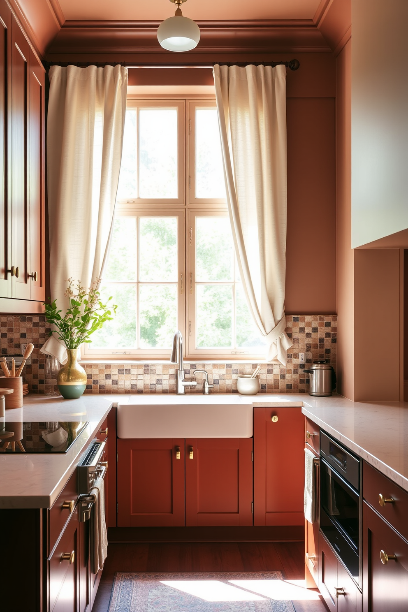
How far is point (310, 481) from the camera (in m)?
2.34
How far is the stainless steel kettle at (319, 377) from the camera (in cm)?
301.0
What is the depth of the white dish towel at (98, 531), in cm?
192.8
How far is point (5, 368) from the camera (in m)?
2.51
